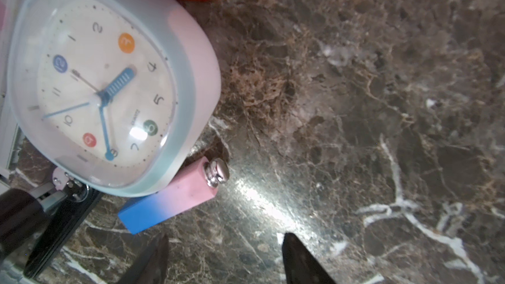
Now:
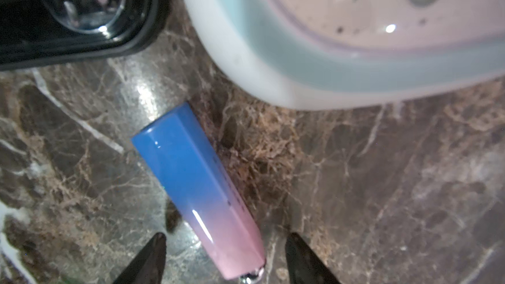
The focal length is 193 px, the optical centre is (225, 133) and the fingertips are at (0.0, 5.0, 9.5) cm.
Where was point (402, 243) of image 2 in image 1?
[313, 183]
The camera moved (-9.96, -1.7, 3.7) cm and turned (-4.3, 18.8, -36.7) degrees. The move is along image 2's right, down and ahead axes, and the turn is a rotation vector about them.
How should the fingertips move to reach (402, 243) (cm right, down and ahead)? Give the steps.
Same point in image 1: (313, 183)
Lens distortion: small
Without the rotation = (313, 183) rotated by (4.3, -18.8, 36.7) degrees = (209, 186)
Disparity in x = 209 - 402 = -193 px
Pixels from centre = 209 - 225 = -16 px
Depth = (focal length * move right - pixels from centre * move ahead) / disparity = (193 * (-9.96) - (-16) * 3.7) / (-193) = (-1922.28 - (-59.2)) / (-193) = -1863.08 / (-193) = 9.7 cm
Right of the camera ≈ 9.0 cm
Down from the camera ≈ 5.2 cm
Offset = (right, down, depth) - fingertips = (9.0, 5.2, 9.7) - (0.0, 5.0, 9.5) = (9.0, 0.2, 0.2) cm
Would the fingertips close on that exact spot? no
